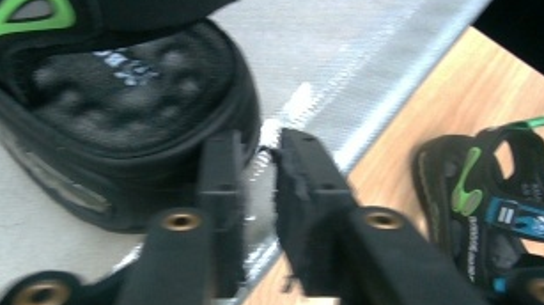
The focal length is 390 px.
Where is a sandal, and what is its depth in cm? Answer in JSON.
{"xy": [71, 45], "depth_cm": 8.7}
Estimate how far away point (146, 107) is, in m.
0.105
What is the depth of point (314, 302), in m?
0.294
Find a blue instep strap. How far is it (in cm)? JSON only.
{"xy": [534, 222], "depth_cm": 25.5}
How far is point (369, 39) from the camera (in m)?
0.161
